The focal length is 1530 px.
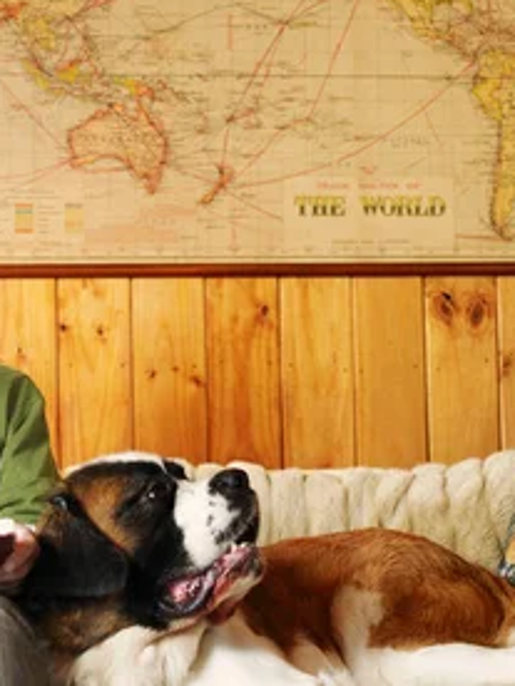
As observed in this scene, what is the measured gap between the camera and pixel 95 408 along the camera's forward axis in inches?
122

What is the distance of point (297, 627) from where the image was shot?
2089mm

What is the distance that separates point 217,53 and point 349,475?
99 cm

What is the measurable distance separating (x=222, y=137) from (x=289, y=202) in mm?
192

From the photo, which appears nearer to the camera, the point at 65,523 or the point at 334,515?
the point at 65,523

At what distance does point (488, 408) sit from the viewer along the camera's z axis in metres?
3.20

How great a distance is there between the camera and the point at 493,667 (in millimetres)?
2012

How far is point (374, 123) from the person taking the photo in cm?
320

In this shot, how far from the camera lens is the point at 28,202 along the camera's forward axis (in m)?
3.10

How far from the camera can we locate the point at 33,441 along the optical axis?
218 centimetres

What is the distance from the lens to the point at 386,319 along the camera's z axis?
3.19 meters

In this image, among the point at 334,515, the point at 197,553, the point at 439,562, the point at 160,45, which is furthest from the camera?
the point at 160,45

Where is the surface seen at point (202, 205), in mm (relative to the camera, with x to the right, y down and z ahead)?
(-113, -283, 3145)

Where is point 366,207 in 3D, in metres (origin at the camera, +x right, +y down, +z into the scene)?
(0.23, -0.28, 3.19)

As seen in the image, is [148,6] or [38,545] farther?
[148,6]

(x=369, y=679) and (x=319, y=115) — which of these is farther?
(x=319, y=115)

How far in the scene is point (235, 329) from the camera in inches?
124

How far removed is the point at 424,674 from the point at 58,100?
1.55 metres

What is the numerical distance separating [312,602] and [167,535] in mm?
375

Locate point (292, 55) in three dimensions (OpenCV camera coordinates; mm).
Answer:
(71, -596, 3197)

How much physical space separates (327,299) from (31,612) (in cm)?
142

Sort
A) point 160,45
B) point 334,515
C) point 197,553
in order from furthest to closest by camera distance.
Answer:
1. point 160,45
2. point 334,515
3. point 197,553

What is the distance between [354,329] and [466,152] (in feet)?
1.44
